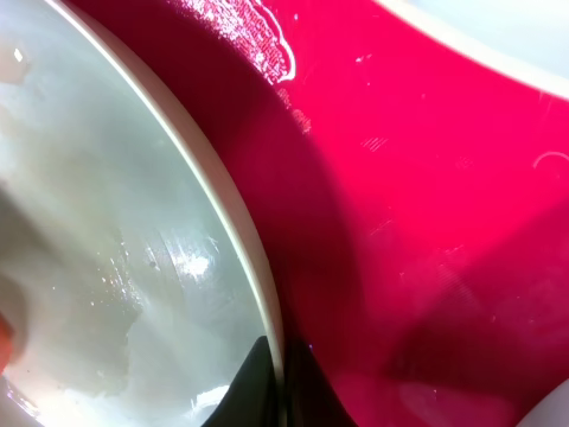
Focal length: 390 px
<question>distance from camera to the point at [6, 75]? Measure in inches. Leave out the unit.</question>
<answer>3.6</answer>
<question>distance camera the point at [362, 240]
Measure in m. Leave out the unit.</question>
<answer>0.079</answer>
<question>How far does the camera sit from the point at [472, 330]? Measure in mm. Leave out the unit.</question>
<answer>78</answer>
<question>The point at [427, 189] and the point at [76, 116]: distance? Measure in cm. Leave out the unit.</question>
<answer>7.9</answer>
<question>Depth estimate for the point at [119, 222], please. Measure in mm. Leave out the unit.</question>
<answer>95</answer>
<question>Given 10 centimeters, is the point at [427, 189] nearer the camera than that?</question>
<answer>yes</answer>
